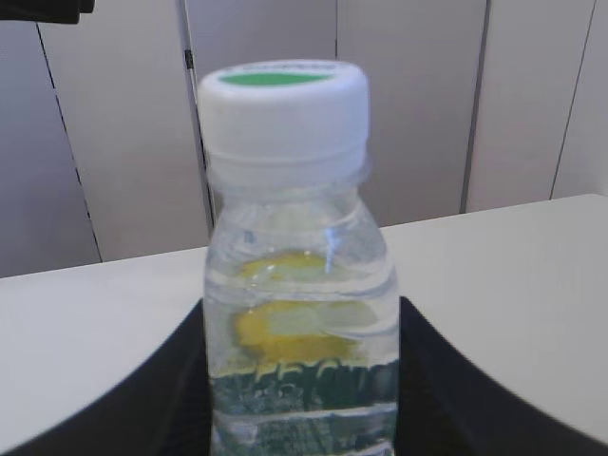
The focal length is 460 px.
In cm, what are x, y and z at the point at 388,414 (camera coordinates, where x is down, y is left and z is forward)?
(4.3, -1.7, 9.9)

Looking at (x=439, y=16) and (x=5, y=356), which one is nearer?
(x=5, y=356)

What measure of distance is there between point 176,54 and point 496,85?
2.787 feet

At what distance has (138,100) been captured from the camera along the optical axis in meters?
1.191

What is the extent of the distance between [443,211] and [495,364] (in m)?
0.977

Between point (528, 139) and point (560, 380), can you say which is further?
point (528, 139)

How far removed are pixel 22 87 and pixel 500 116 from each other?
1.225 meters

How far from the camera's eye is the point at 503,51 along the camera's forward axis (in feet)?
4.028

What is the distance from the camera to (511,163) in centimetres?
127.4

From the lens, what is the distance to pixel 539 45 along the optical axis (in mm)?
1113

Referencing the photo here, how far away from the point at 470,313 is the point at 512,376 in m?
0.116

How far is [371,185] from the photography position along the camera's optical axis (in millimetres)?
1447

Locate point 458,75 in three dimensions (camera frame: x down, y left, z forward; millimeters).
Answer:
(-384, -435, 1339)

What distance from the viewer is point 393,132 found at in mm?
1381

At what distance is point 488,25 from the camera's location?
1268mm

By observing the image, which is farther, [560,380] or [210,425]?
[560,380]

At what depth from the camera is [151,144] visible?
4.084 feet
